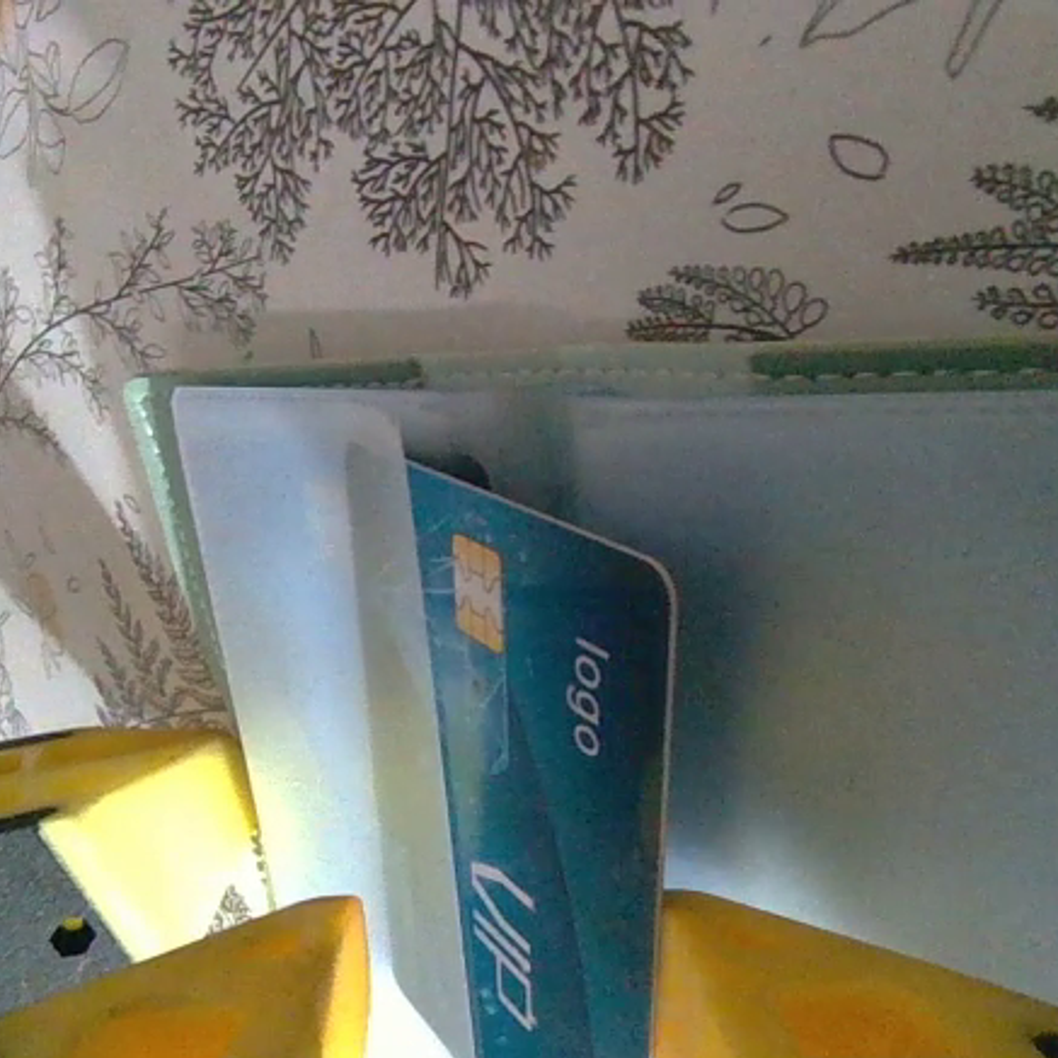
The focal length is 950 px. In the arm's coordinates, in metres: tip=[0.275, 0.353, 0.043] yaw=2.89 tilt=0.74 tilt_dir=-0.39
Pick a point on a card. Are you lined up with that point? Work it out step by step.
Card: at (548, 727)
Spot straight below the gripper: (583, 880)
Offset right in the image ≈ -0.005 m
Offset up in the image ≈ 0.016 m
Image right, in the arm's axes = (cos(yaw), sin(yaw)) = (cos(2.89), sin(2.89)) = (-0.969, 0.249)
Image up, in the arm's axes = (-sin(yaw), cos(yaw)) = (-0.249, -0.969)
Move = offset right * image right + offset up * image up = -0.005 * (-0.969, 0.249) + 0.016 * (-0.249, -0.969) = (0.001, -0.017) m
New position = tip + move = (0.275, 0.353) + (0.001, -0.017) = (0.276, 0.336) m
Distance to move = sqrt(0.001^2 + (-0.017)^2) = 0.017 m
Lined up (within 0.02 m)? 0.017 < 0.02, so yes
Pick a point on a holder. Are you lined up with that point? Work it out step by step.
Holder: at (974, 364)
Spot straight below the gripper: (583, 880)
Offset right in the image ≈ 0.027 m
Offset up in the image ≈ 0.055 m
Image right, in the arm's axes = (cos(yaw), sin(yaw)) = (cos(2.89), sin(2.89)) = (-0.969, 0.249)
Image up, in the arm's axes = (-sin(yaw), cos(yaw)) = (-0.249, -0.969)
Move = offset right * image right + offset up * image up = 0.027 * (-0.969, 0.249) + 0.055 * (-0.249, -0.969) = (-0.040, -0.047) m
New position = tip + move = (0.275, 0.353) + (-0.040, -0.047) = (0.235, 0.306) m
Distance to move = sqrt((-0.040)^2 + (-0.047)^2) = 0.062 m
Lined up (within 0.02 m)? 0.062 >= 0.02, so no
